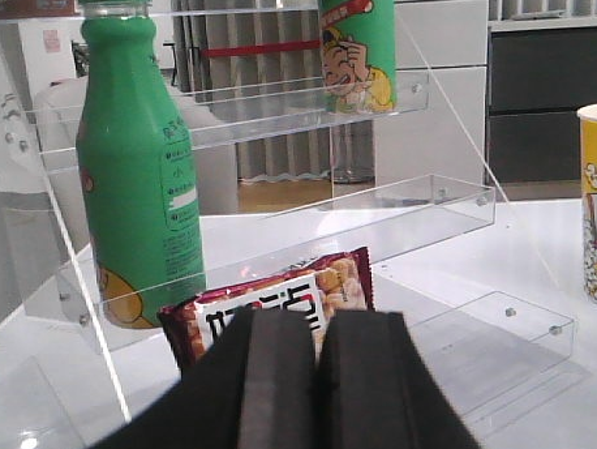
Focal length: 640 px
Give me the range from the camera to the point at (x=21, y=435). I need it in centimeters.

47.6 cm

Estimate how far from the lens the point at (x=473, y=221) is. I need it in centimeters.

53.6 cm

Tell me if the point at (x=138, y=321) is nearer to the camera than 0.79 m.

Yes

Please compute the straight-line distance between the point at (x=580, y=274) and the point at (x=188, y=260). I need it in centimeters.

45.7 cm

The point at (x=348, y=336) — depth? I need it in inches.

4.1 in

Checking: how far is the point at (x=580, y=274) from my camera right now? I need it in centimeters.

66.7 cm

